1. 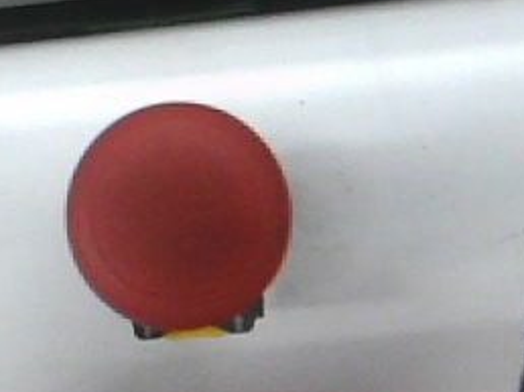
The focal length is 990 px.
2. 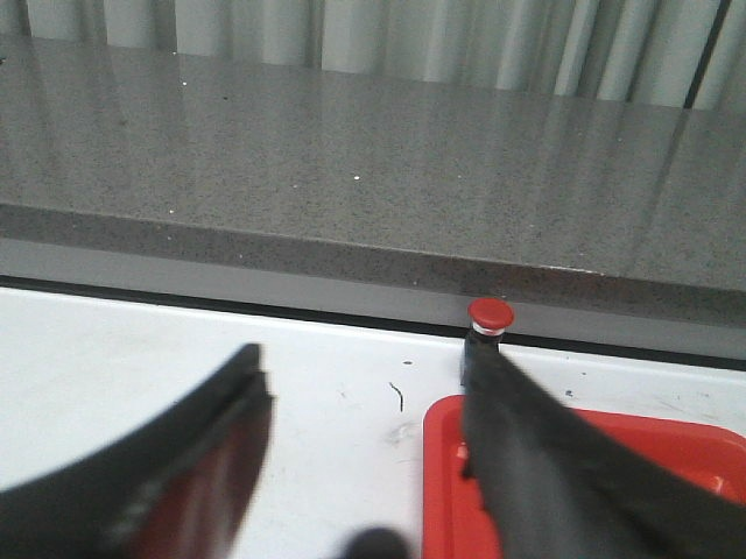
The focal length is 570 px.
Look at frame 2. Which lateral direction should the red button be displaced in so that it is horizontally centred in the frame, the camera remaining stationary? left
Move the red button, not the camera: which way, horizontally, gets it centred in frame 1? right
